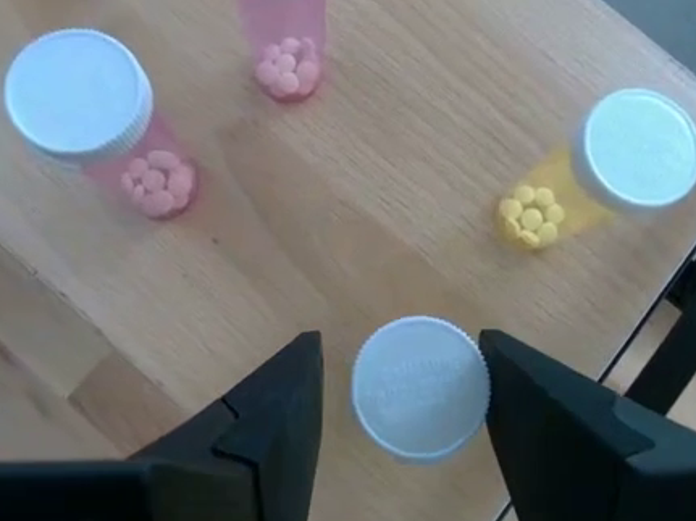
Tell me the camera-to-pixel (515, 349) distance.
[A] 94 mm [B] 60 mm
[A]
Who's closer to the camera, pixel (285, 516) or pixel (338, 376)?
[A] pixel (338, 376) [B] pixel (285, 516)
[B]
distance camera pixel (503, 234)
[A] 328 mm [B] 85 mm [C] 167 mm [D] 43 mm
[C]
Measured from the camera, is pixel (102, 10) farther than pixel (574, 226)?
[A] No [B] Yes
[B]
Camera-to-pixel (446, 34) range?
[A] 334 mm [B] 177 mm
[B]
